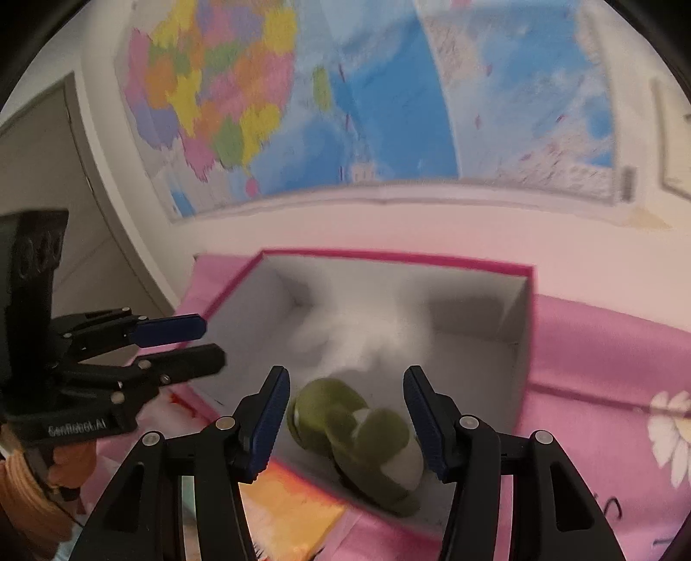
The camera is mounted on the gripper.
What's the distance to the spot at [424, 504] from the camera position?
0.140 m
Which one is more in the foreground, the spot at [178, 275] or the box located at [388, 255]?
the box located at [388, 255]
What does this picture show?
It shows black grippers around an open box holding a green and white plush-looking object, on pink fabric in front of a wall map.
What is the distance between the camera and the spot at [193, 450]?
0.064 m
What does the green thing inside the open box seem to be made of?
It seems to be made of soft, plush fabric.
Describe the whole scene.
An open box with a pinkish-red rim and a pale inside sits on pink fabric, with a soft green and white object in it. Black gripper fingers reach in from the bottom of the view, and another black gripper held by a hand is at the left. A colorful map hangs on the white wall behind.
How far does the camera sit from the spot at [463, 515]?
0.040 m
